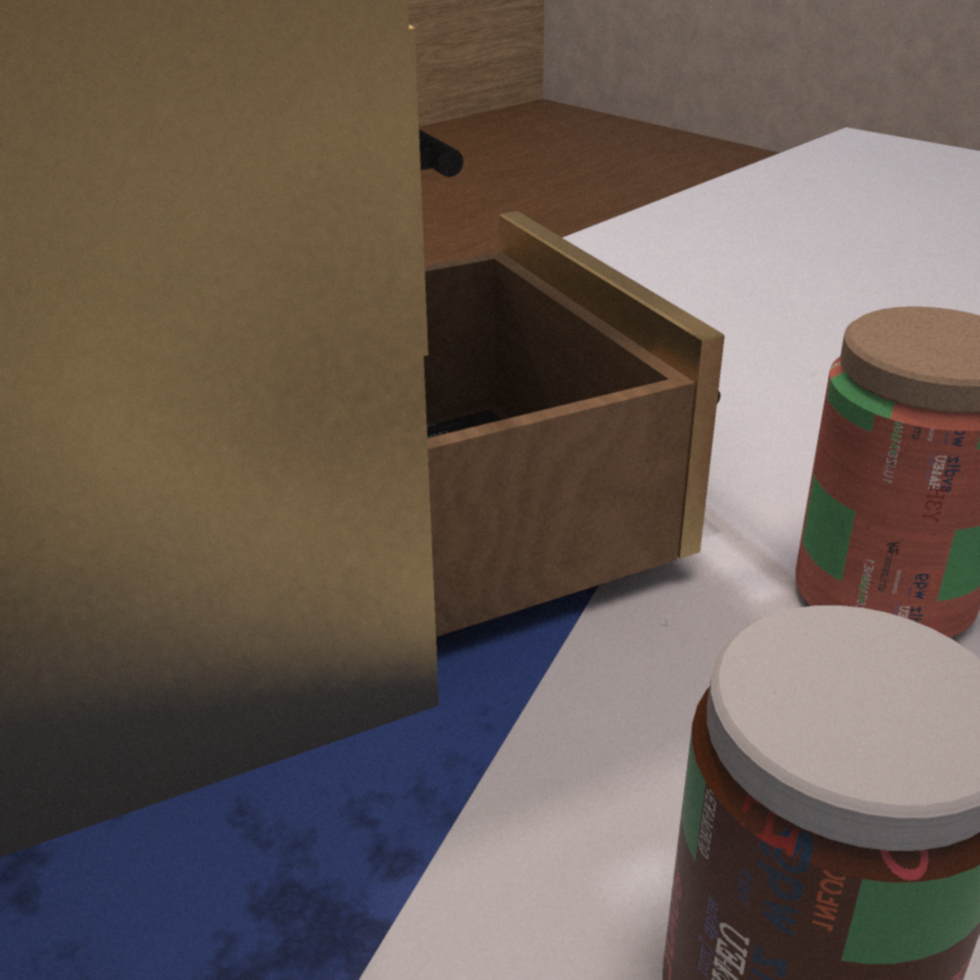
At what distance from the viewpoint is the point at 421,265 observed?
1.287 ft

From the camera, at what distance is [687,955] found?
0.317 meters

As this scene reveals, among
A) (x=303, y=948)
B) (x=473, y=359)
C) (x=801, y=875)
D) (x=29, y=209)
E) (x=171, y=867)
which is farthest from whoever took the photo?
(x=473, y=359)

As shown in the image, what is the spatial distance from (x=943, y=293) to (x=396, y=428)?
62.3 cm

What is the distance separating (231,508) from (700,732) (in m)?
0.177

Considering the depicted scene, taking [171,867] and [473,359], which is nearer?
[171,867]

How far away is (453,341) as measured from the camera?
0.630m

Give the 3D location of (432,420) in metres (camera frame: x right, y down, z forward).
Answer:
(-0.034, -0.041, 0.649)

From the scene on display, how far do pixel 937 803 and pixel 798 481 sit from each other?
38.8 centimetres

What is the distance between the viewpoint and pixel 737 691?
28.3 cm

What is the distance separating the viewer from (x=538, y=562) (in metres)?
0.491

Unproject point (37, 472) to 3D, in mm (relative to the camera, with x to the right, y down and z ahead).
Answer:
(-140, -5, 340)

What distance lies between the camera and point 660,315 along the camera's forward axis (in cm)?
49.4

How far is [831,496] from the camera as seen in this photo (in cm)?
48.4

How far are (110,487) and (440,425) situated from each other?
0.829 ft

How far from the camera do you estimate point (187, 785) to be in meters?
0.428

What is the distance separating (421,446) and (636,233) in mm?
643

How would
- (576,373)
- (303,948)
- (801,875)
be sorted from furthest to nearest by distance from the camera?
(576,373)
(303,948)
(801,875)

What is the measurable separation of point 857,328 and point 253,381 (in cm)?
26.4

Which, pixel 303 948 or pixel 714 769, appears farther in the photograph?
pixel 303 948

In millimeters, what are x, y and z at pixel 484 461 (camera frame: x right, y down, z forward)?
(-2, -12, 450)

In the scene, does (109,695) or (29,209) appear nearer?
(29,209)

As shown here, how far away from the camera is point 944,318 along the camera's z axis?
48.1 cm
